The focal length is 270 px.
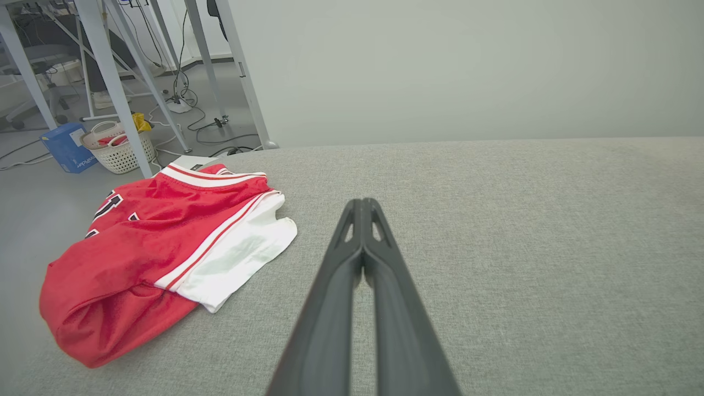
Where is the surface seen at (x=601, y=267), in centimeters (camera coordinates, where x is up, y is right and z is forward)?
(-7.0, 22.5, 23.1)

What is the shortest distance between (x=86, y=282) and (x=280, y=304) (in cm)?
14.7

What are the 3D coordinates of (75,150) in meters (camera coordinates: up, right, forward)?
(0.180, -1.272, 1.178)

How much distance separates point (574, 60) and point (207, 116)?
174.5 cm

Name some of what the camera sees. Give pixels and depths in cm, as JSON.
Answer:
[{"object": "blue box", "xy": [66, 146], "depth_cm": 114.6}, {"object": "pale basket", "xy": [119, 151], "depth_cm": 111.8}]

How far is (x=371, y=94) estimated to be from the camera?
628mm

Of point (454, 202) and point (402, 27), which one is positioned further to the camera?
point (402, 27)

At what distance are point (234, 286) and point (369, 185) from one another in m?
0.196

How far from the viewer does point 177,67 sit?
200.9 cm

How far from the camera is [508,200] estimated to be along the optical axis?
30.7 centimetres

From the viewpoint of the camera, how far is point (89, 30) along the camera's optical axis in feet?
2.376

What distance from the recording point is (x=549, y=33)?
500mm

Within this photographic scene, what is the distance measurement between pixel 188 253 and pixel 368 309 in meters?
0.187

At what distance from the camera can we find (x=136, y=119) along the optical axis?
1152 millimetres

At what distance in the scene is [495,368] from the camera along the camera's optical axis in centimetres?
18.6

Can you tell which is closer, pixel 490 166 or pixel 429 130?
pixel 490 166

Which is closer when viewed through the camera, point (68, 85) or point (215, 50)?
point (68, 85)

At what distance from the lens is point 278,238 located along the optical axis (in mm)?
278
